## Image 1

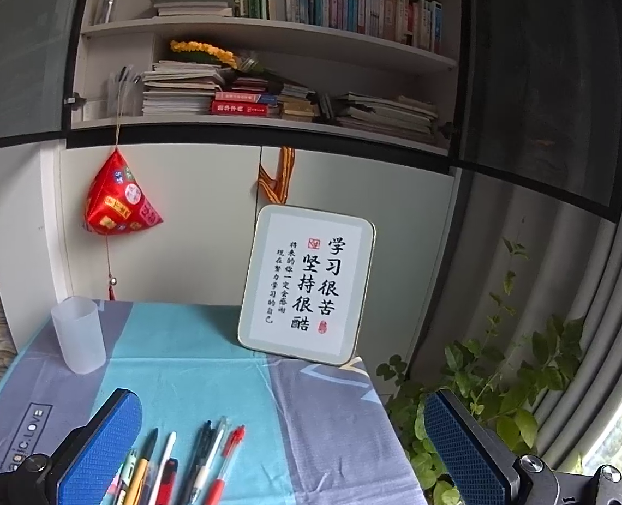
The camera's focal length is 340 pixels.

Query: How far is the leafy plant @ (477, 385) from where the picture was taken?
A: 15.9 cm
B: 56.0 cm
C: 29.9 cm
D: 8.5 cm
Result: B
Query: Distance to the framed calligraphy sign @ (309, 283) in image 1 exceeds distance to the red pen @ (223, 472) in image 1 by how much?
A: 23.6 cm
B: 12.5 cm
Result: A
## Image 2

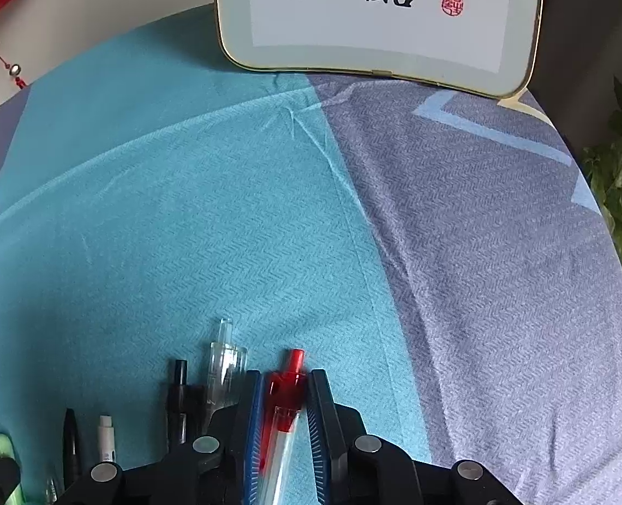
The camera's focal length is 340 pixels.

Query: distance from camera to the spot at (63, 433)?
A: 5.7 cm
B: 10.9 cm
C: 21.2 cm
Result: B
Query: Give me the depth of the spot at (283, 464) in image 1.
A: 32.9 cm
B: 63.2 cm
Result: A
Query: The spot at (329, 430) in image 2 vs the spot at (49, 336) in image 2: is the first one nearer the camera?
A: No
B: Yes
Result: B
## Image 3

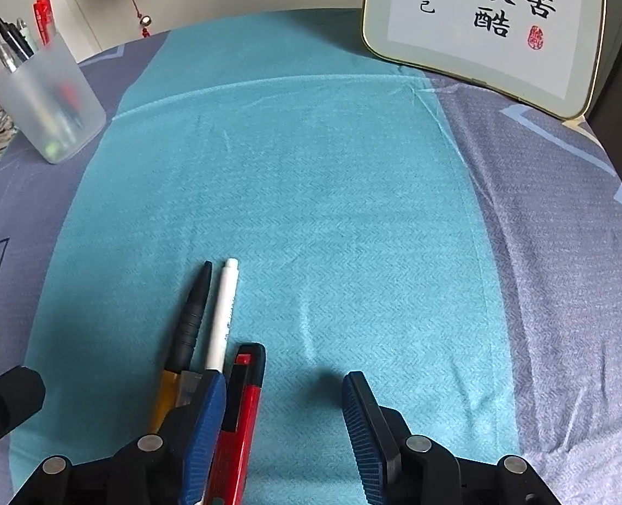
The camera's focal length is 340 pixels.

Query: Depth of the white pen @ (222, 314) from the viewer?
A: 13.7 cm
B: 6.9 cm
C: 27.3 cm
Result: A
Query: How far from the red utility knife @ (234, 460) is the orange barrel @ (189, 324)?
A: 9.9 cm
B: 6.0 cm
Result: B
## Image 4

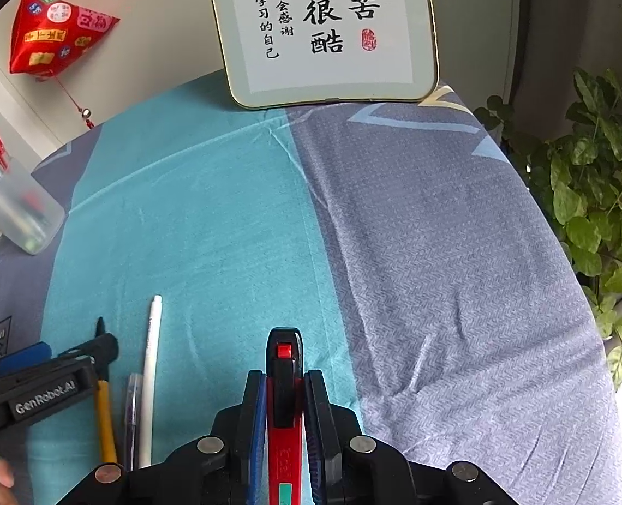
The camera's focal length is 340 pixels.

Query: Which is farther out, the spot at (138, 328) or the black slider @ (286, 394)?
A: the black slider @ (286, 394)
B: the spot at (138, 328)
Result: B
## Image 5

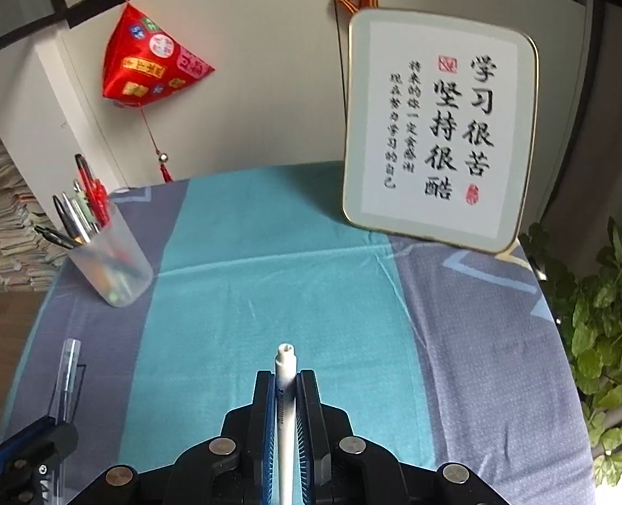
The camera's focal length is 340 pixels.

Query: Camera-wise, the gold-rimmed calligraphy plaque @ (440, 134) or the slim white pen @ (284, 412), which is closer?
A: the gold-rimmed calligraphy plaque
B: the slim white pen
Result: B
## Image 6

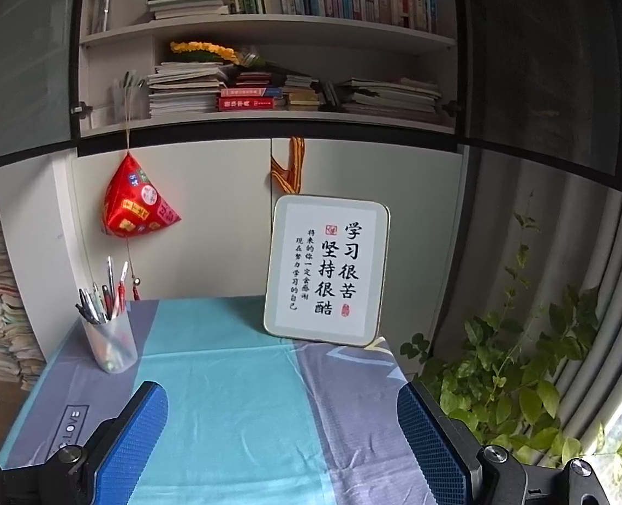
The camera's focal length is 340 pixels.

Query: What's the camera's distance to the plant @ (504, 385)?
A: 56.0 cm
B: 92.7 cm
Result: A
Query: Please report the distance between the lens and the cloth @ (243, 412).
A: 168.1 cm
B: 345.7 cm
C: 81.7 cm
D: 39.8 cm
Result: D
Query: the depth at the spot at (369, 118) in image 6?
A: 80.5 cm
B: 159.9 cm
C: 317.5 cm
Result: A
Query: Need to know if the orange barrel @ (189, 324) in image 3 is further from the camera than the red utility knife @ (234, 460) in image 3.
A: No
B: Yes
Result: B
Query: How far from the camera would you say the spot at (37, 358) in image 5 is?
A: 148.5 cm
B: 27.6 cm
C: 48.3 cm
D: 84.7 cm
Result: B
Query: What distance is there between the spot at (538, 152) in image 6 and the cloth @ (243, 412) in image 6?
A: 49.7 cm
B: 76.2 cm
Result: B
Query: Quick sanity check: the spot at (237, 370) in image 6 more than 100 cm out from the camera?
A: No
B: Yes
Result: A
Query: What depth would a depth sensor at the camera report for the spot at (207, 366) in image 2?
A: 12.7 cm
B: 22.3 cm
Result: A
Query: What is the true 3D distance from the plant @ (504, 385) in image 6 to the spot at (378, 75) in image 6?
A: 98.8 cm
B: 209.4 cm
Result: A
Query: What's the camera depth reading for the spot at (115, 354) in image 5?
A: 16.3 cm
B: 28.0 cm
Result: B
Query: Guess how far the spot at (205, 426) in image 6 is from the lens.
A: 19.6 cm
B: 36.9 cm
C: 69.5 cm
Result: B
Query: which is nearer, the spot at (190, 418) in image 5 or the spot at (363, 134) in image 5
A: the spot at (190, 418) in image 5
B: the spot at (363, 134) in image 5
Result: A
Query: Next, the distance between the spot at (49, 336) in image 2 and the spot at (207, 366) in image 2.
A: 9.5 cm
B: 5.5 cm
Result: A
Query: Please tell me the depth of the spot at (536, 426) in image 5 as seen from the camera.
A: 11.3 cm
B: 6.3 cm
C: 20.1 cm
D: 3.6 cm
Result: C
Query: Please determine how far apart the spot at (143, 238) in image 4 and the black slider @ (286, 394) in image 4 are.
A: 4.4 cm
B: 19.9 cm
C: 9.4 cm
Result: B
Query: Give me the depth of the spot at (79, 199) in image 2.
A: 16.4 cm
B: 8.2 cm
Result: A
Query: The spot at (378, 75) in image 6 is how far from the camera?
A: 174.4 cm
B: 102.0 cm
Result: B
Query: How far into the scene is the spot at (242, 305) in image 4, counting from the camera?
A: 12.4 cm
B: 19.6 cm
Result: B
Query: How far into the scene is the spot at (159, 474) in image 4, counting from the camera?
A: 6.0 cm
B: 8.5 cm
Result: A
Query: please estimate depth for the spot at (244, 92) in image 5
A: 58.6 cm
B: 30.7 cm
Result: A
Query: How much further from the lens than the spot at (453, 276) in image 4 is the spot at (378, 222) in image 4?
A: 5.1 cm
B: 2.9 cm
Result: B
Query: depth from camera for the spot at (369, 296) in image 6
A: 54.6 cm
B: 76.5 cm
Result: A
